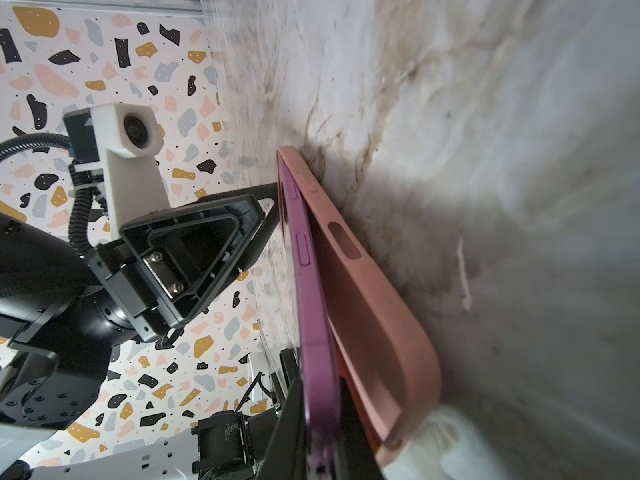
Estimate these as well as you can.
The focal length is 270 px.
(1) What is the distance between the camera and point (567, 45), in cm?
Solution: Depth: 4.1 centimeters.
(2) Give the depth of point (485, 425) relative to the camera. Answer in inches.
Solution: About 2.8 inches from the camera.
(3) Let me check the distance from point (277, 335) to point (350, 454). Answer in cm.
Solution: It's about 37.5 centimeters.
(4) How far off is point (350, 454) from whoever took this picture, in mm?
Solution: Roughly 63 millimeters.
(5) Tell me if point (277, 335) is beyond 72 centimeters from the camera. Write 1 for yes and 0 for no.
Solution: 0
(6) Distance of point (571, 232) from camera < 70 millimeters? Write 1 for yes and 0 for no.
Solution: 1
